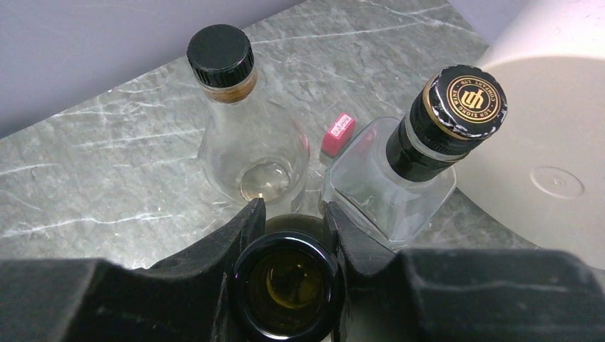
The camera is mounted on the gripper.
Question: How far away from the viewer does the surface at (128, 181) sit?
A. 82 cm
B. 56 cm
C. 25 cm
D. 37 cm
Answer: D

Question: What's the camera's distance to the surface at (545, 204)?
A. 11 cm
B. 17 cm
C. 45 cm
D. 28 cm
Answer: D

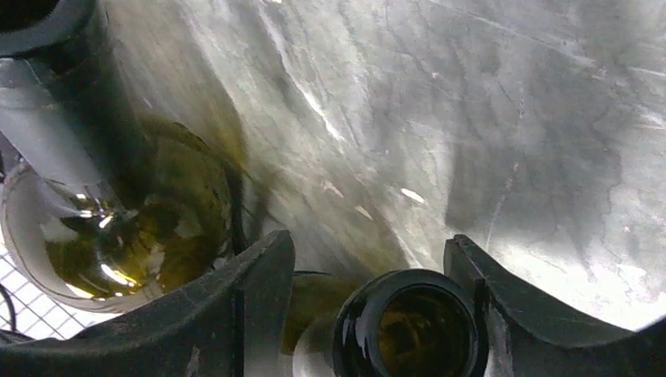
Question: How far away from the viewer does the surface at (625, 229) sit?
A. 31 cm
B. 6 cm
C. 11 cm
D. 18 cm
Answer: C

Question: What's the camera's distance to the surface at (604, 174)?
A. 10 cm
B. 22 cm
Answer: A

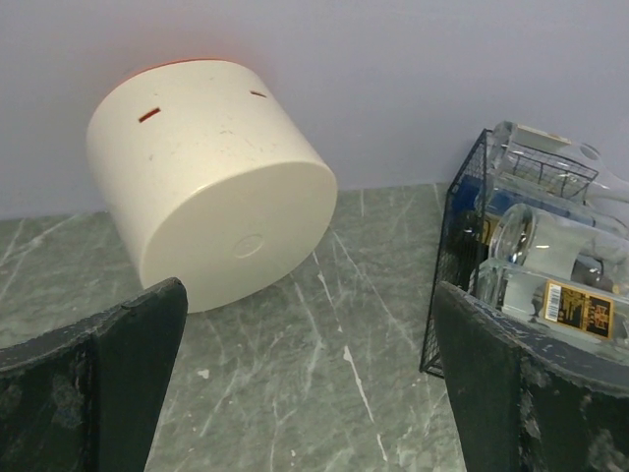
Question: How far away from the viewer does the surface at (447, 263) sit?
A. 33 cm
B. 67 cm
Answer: B

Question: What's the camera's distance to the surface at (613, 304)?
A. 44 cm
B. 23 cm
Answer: A

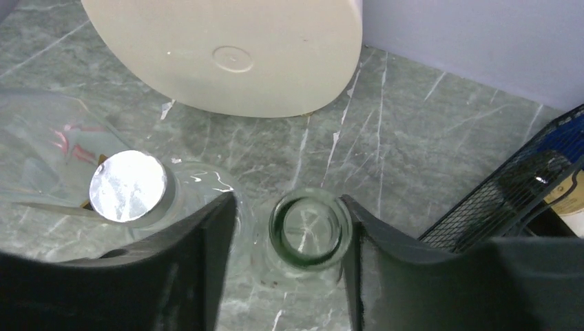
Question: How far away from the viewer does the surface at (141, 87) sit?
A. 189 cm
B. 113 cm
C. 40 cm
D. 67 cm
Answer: C

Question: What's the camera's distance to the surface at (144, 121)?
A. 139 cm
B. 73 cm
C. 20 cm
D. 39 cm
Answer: D

